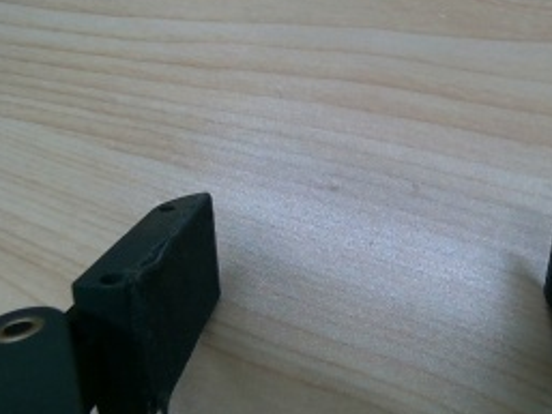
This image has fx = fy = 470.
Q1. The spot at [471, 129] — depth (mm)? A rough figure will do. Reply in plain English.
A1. From where the picture was taken, the spot at [471, 129] is about 118mm away.

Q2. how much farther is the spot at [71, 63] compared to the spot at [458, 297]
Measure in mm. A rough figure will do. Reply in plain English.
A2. The front-to-back separation from the spot at [458, 297] back to the spot at [71, 63] is 46mm.

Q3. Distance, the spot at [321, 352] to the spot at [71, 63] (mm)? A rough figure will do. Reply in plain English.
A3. The direct distance between the spot at [321, 352] and the spot at [71, 63] works out to 110mm.

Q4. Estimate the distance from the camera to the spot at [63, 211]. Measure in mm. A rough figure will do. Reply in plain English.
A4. Looking through the camera, the spot at [63, 211] is about 122mm away.

